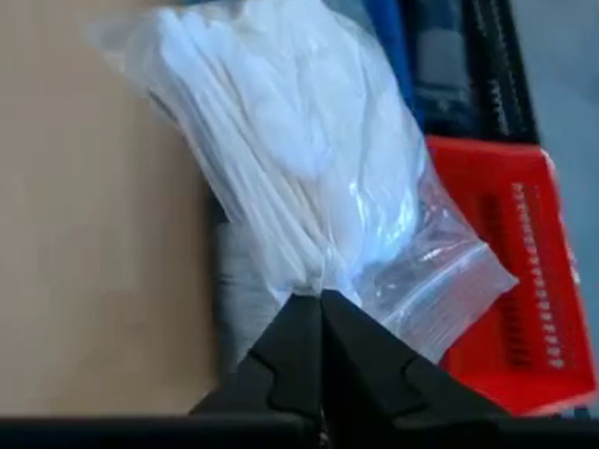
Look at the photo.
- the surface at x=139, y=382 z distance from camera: 23.1 cm
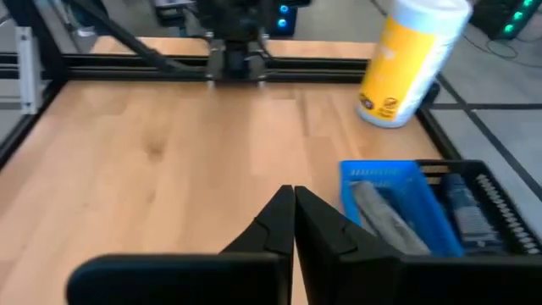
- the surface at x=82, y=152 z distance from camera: 44.2 cm
